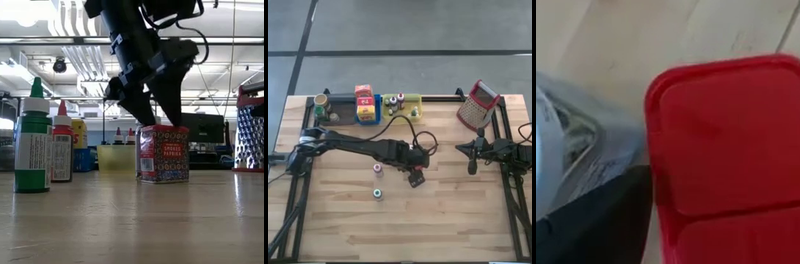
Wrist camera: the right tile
Between the point at column 635, row 20 and the red tin at column 744, row 179, the distance is 0.112 meters.
Of the point at column 621, row 60 and the point at column 685, row 169, the camera is farther from the point at column 621, row 60.
The z-distance from the camera to the red tin at column 744, row 179 is 0.104 meters.
Comparing the point at column 635, row 20 and the point at column 540, row 94, the more distant object is the point at column 635, row 20.
